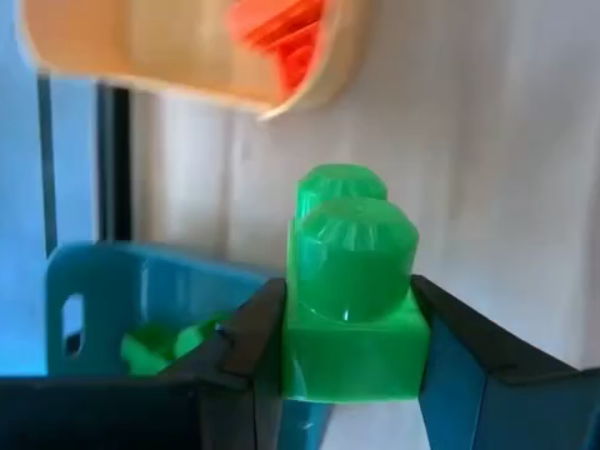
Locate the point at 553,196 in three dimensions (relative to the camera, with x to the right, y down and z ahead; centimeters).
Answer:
(13.7, -1.5, 21.5)

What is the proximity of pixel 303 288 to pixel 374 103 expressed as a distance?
0.616 ft

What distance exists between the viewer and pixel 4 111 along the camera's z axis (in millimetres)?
400

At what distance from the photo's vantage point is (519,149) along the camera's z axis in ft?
0.716

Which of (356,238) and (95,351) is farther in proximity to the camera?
(95,351)

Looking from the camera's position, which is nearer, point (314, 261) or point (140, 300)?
point (314, 261)

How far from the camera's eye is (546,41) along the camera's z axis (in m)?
0.206

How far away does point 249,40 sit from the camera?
24.6 cm

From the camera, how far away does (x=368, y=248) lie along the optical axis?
0.080m

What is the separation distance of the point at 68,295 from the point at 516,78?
1.049ft

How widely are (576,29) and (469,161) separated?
0.268 ft

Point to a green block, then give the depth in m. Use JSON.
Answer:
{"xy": [351, 306], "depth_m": 0.084}

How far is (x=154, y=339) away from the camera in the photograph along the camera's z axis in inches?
12.86

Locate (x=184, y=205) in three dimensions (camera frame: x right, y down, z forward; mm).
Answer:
(-90, -15, 319)

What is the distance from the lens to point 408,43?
0.770ft

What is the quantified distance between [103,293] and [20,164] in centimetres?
18.4

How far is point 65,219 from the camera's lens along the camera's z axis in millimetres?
376

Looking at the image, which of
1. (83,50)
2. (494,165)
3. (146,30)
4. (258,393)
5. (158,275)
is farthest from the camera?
(158,275)
